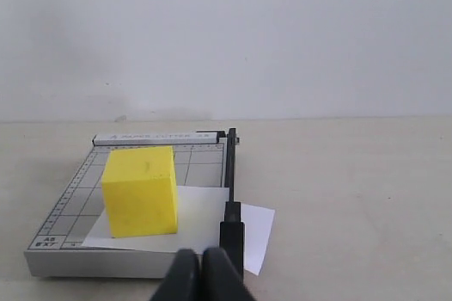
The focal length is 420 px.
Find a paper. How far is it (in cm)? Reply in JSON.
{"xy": [200, 204], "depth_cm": 42.3}
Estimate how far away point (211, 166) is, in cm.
48.7
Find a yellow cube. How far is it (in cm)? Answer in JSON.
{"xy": [139, 185], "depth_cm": 35.9}
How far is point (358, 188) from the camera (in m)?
0.495
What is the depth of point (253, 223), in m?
0.401
